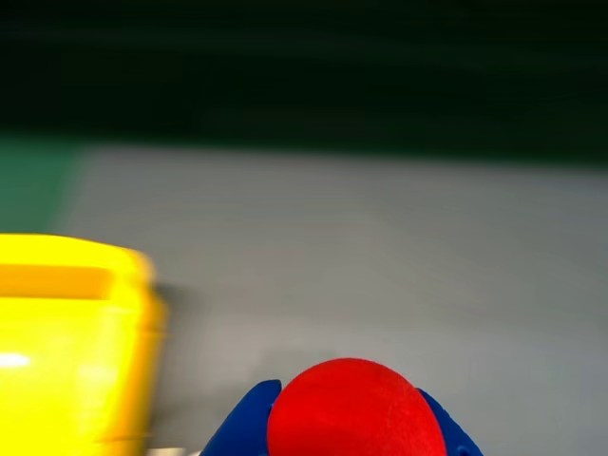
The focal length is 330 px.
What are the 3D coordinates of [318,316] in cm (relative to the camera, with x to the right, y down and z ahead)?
(0.9, 4.8, 18.8)

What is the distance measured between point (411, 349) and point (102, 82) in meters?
0.269

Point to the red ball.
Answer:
(353,410)

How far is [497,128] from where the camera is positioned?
24.0 cm

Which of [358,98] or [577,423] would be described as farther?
[358,98]

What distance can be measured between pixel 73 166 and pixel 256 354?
0.169m

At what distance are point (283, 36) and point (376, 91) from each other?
3.09 inches

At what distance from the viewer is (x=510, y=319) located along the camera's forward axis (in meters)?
0.193

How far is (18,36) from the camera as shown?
0.742 ft

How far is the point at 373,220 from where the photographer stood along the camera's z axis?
0.211m

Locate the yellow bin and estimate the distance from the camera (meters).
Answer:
[66, 332], 0.173 meters

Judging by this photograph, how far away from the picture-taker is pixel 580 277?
204 mm

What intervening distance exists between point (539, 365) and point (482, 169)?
0.126m

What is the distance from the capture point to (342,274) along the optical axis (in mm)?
198

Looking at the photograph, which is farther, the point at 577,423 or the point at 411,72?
the point at 411,72

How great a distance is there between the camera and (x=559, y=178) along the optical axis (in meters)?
0.229

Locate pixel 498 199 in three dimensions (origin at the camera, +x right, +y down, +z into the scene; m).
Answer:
(0.131, -0.022, 0.221)

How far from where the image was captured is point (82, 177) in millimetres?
212
